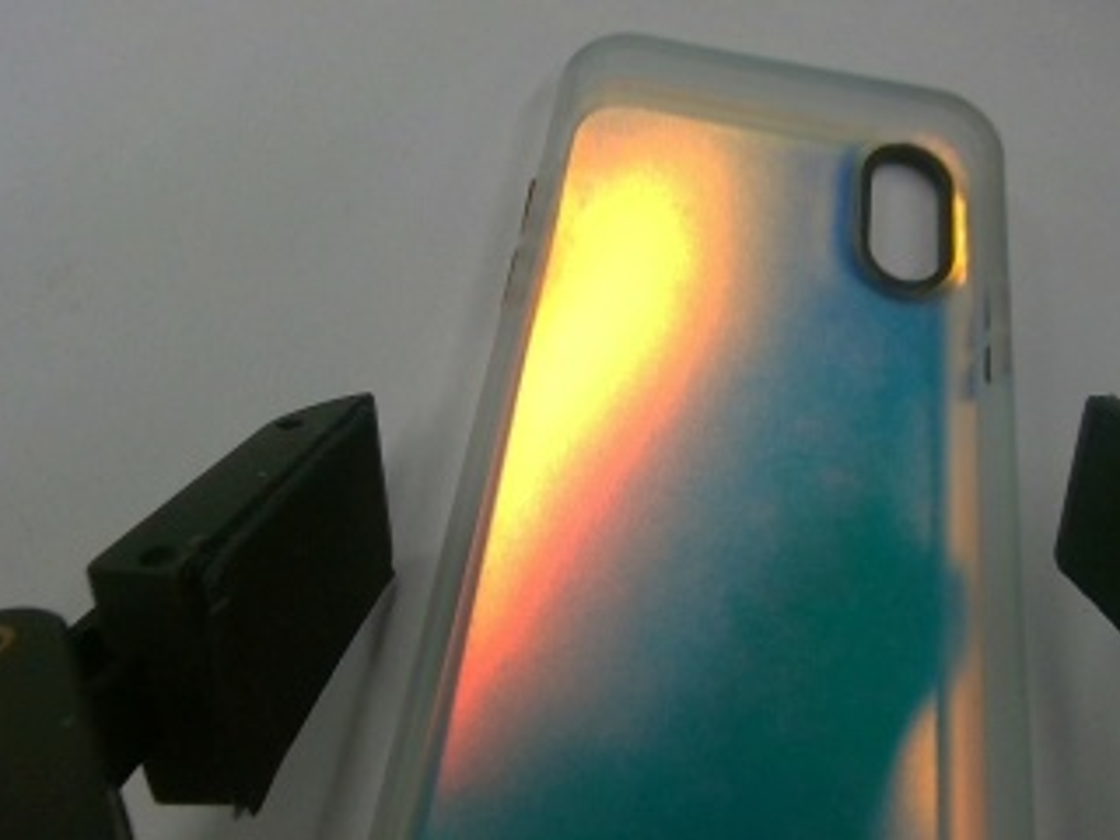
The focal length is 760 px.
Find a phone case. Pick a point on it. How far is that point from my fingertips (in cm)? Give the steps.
Where the fingertips would meet: at (711, 433), depth ≈ 11.2 cm
Phone case: at (743, 526), depth ≈ 10.8 cm
Ahead = object depth - fingertip depth = 10.8 - 11.2 = -0.4 cm
Right of the fingertips ≈ 0.4 cm
Down from the fingertips ≈ 1.3 cm
Total distance = √(ahead² + right² + down²) = √((-0.4)² + 0.4² + 1.3²) = 1.4 cm
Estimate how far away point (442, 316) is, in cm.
11.6
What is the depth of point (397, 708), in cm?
9.5
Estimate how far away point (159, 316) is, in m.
0.11
